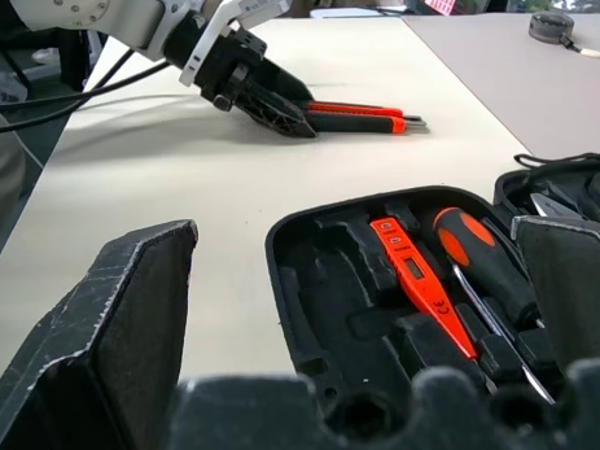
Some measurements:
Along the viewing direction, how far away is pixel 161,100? Approx. 18.5 in
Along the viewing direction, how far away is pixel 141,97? Approx. 18.6 in
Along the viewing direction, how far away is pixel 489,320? Approx. 9.4 in
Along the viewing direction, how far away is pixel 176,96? Approx. 18.8 in
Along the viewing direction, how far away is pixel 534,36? Approx. 26.3 in
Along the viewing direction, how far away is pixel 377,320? Approx. 10.1 in
